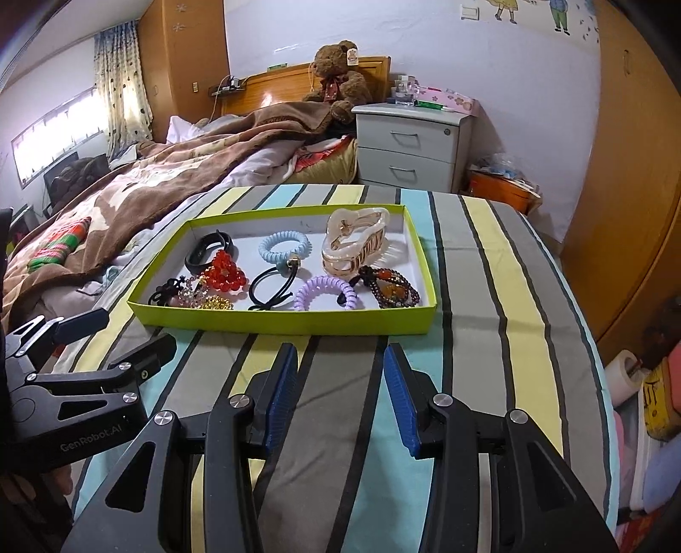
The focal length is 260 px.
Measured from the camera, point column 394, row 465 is 128 millimeters away.
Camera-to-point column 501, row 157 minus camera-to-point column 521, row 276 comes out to 706 millimeters.
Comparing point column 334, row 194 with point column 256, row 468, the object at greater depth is point column 334, row 194.
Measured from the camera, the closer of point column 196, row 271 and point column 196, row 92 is point column 196, row 271.
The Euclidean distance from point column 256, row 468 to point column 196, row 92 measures 2331 millimeters.
